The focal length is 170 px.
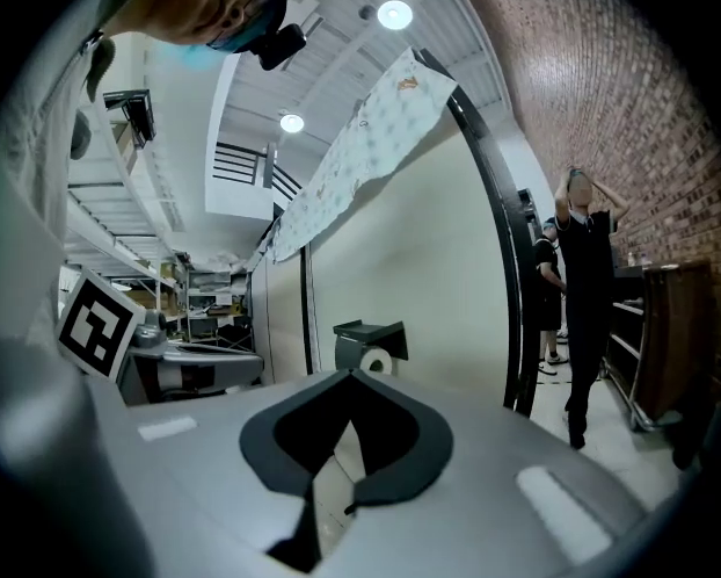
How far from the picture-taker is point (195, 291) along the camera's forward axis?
7.827 ft

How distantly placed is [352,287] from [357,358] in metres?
0.269

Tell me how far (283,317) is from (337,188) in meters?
0.972

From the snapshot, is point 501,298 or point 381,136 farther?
point 381,136

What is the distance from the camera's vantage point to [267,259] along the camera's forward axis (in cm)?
155.3

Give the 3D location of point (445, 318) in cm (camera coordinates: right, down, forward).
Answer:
(15.8, 5.5, 30.7)

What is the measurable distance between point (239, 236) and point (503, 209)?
3.494 meters

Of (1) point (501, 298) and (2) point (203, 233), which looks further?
(2) point (203, 233)

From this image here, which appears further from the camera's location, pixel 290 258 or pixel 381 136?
pixel 290 258

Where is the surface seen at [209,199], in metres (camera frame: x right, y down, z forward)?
(-2.105, -1.247, 1.802)

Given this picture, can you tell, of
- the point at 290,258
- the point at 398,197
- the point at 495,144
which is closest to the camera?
the point at 495,144

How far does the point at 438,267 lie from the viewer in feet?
1.034

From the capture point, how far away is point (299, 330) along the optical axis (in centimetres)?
99.0

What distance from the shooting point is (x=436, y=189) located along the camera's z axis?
11.85 inches

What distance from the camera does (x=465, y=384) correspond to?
270 millimetres

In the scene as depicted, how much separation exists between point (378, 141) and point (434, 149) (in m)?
0.206

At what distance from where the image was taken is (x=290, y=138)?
11.129 ft

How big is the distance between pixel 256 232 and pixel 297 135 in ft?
10.125

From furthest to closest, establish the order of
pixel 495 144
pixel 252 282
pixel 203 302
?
pixel 203 302 > pixel 252 282 > pixel 495 144

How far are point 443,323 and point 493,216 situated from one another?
0.664 feet

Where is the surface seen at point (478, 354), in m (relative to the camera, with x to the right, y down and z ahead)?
(0.196, 0.110, 0.254)

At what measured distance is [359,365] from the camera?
1.156 feet

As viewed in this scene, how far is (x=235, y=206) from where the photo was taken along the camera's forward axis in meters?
2.087
